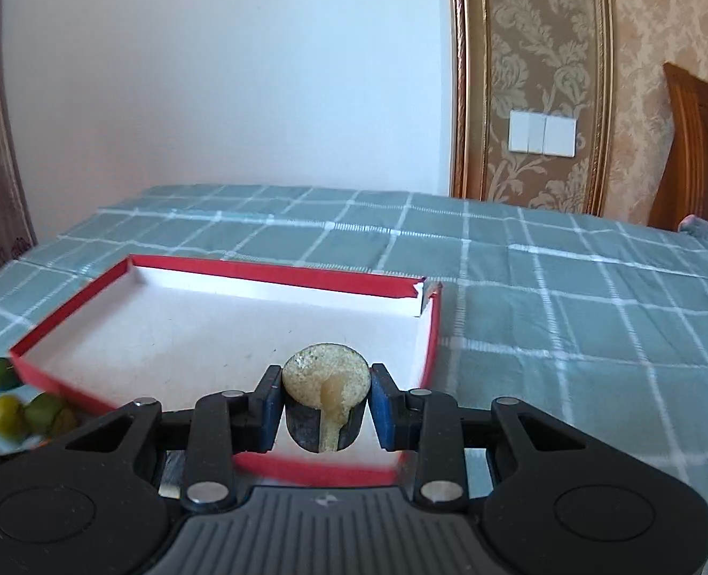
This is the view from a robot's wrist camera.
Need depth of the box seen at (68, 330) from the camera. 30.2 centimeters
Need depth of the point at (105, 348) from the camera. 29.8 centimeters
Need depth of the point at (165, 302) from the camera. 36.2 centimeters
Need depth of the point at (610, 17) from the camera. 62.6 centimeters
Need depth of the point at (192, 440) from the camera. 7.1 centimeters
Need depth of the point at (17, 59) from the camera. 68.8 centimeters
